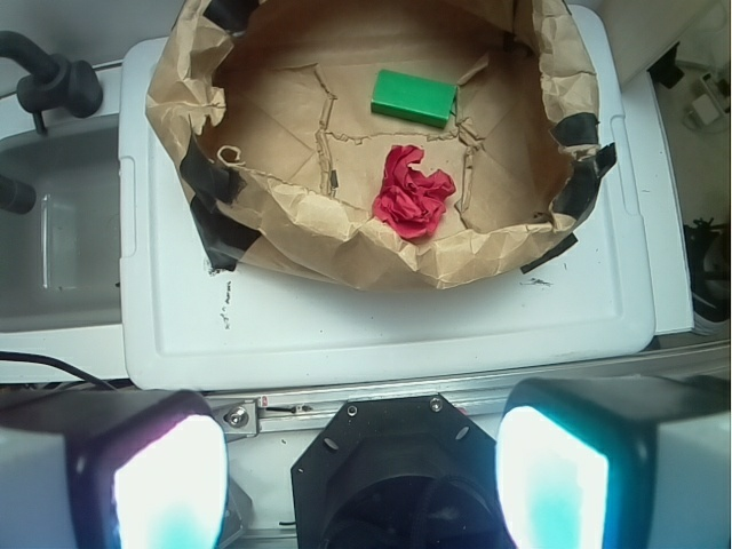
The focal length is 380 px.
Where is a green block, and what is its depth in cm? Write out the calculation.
Pixel: (414, 97)
Opposite edges: (373, 90), (452, 107)
Apparent size = sqrt((452 - 373)**2 + (107 - 90)**2) = 81 px
Actual size ~ 6.2 cm
Distance = focal length * actual size / apparent size = 380 * 6.2 / 81 = 29.1 cm
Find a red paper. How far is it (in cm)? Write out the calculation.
Pixel: (414, 195)
Opposite edges: (382, 180), (446, 210)
Apparent size = sqrt((446 - 382)**2 + (210 - 180)**2) = 71 px
Actual size ~ 5.3 cm
Distance = focal length * actual size / apparent size = 380 * 5.3 / 71 = 28.4 cm
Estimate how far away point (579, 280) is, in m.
0.278
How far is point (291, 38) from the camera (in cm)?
29.3
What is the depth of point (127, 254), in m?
0.291
